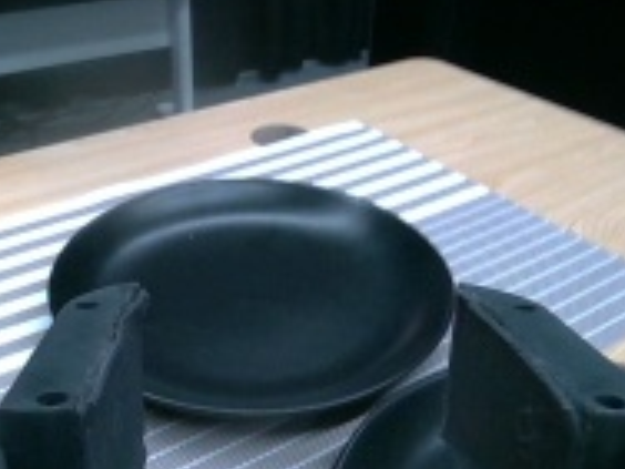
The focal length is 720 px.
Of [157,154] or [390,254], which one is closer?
[390,254]

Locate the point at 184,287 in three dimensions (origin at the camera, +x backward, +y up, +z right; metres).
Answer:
(-0.398, -0.030, -0.072)

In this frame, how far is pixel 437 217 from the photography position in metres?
0.503

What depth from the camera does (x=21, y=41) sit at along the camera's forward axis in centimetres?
178.6

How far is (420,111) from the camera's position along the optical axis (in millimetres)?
666

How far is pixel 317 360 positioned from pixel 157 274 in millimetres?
111

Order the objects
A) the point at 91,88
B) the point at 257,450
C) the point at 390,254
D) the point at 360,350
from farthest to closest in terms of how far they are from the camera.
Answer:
the point at 91,88, the point at 390,254, the point at 360,350, the point at 257,450

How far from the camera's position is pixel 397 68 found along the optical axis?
764 mm

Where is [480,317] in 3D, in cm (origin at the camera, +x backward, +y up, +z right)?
(-9.5, -1.1, 2.1)

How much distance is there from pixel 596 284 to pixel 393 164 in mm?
182

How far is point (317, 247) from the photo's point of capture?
1.454 feet

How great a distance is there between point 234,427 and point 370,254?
15.1cm

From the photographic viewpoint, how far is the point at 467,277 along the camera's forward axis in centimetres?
44.2

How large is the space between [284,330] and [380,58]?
1.348 m

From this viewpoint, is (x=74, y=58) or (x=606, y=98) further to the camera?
(x=74, y=58)

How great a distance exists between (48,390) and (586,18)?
1.554 m

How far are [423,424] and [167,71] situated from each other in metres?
2.210

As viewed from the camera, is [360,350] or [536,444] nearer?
[536,444]

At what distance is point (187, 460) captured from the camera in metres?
0.303

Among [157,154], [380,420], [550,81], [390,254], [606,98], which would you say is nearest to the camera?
[380,420]

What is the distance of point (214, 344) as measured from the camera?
1.183 ft

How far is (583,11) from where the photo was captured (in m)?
1.470

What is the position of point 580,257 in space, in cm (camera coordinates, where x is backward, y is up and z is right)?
(-47.1, -1.6, 16.5)
